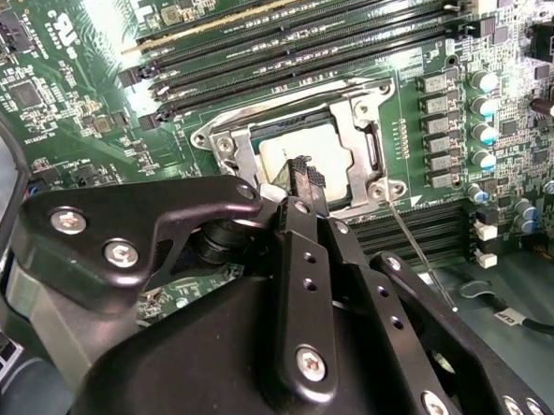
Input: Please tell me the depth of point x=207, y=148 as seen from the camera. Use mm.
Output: 189
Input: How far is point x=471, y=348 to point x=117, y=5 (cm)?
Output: 18
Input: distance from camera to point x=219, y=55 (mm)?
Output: 166
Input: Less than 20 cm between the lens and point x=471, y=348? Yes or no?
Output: Yes
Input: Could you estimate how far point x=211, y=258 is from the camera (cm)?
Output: 12
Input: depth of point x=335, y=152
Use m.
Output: 0.18
